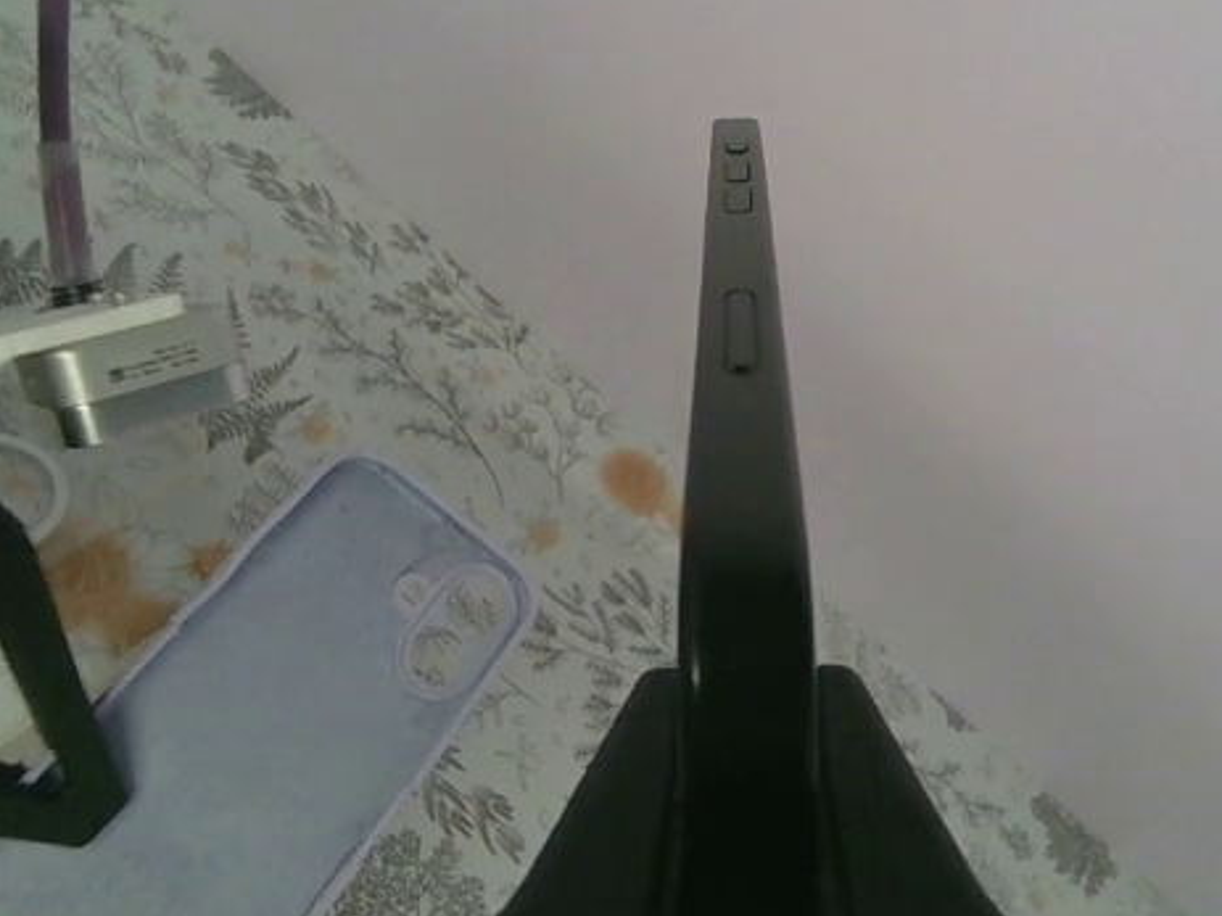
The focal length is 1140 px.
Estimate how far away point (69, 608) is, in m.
0.415
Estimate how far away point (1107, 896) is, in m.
0.588
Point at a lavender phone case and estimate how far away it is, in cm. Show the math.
Position in the image: (281, 716)
Endpoints: (128, 679), (347, 878)
Apparent size = sqrt((347 - 128)^2 + (878 - 679)^2) = 296 px
Physical size ≈ 7.9 cm
Depth = focal length * physical size / apparent size = 1140 * 7.9 / 296 = 30.4 cm
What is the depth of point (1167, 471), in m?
0.502
